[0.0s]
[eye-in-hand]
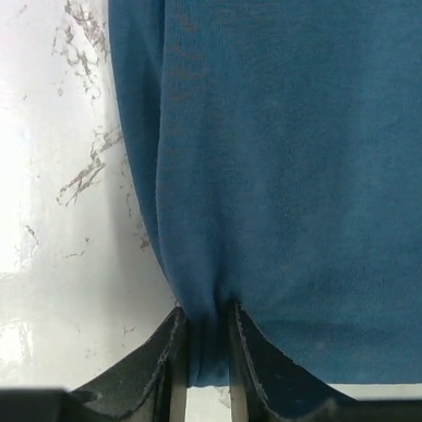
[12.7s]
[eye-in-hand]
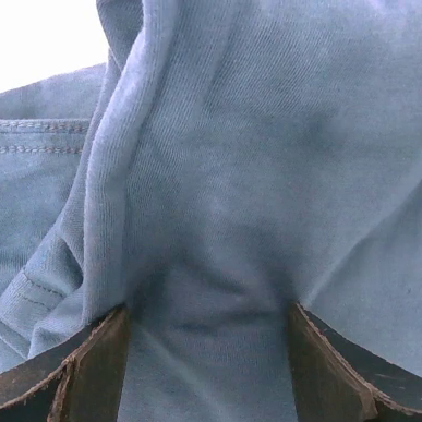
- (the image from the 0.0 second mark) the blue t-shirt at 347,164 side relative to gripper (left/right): Right.
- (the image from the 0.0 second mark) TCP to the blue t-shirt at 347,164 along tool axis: 36 millimetres.
